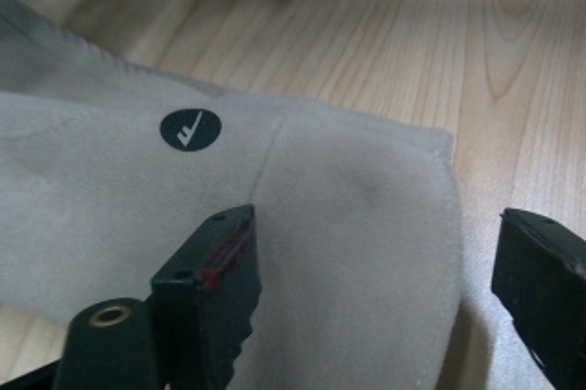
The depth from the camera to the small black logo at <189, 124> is 104 millimeters.
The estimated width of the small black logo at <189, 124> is 14 millimeters.
